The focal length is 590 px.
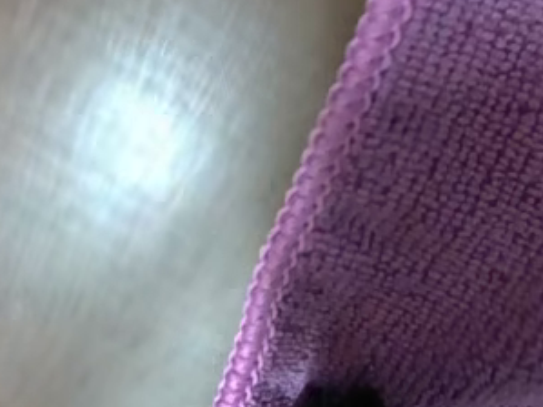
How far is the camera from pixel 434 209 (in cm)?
7.6

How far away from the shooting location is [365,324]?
84mm

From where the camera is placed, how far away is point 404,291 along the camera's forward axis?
82 millimetres

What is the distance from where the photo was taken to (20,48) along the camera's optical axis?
8.1 centimetres

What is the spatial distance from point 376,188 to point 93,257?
1.77 inches

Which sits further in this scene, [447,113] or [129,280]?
[129,280]

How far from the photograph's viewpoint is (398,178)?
2.96 inches

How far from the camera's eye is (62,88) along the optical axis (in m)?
0.082

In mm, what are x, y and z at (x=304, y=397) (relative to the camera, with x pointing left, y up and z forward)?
(-5, -29, 88)

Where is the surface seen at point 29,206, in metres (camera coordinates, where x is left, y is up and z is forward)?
(0.035, 0.000, 0.091)

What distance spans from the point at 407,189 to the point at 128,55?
0.132 feet

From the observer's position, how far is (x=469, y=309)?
81 millimetres

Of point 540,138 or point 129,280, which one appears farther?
point 129,280

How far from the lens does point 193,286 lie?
0.091 meters

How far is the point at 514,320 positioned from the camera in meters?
0.080

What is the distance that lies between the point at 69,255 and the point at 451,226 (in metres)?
0.057

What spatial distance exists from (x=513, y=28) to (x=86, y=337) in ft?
0.260

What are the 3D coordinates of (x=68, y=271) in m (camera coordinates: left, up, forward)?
(0.031, -0.011, 0.095)

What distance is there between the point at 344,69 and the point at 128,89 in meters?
0.029
